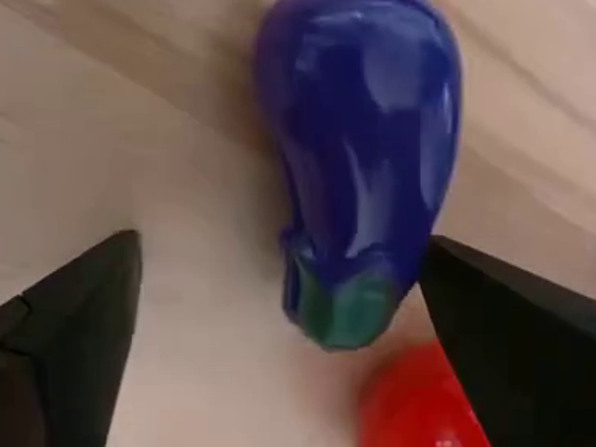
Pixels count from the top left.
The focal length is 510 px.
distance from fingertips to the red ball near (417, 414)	5 cm.
